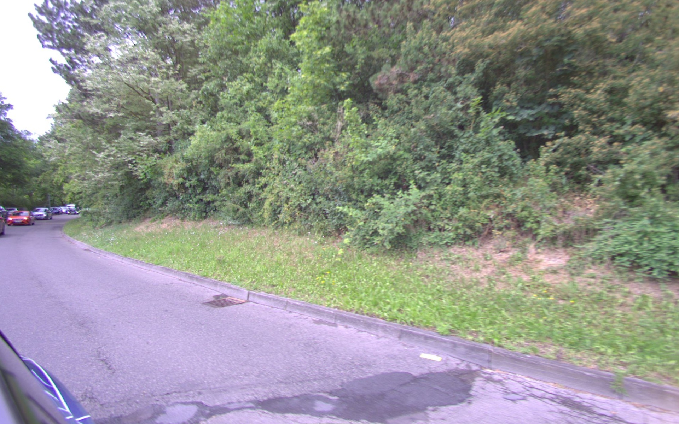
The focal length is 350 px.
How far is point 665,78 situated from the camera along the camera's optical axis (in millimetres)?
4728

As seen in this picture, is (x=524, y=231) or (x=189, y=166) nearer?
(x=524, y=231)

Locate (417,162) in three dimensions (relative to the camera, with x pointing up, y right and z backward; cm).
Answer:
(89, 157, -663)

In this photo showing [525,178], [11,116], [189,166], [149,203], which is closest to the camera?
[525,178]

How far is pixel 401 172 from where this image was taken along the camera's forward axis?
690 centimetres

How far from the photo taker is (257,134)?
10081 millimetres

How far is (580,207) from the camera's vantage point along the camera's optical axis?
5.35 meters

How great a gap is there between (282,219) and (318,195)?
1.59 metres

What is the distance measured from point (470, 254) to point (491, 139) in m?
2.18

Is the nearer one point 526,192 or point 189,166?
point 526,192

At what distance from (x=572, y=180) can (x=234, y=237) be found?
7.58 m

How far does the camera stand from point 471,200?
6.07 m

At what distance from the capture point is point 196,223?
12.7m

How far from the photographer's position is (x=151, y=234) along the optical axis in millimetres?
12557

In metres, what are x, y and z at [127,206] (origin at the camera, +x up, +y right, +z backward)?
(0.22, -11.41, -19.47)

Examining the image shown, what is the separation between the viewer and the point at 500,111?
6.10 metres

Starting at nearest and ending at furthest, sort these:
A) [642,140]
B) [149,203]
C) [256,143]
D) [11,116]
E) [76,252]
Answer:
[642,140] → [256,143] → [76,252] → [149,203] → [11,116]

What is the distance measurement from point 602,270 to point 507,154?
97.7 inches

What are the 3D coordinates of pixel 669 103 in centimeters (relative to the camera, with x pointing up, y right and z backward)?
(153, 490, -516)

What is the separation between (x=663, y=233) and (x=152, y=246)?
10.9 metres

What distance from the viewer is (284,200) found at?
9.35m

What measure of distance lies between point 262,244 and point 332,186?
2029 millimetres

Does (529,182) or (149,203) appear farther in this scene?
(149,203)
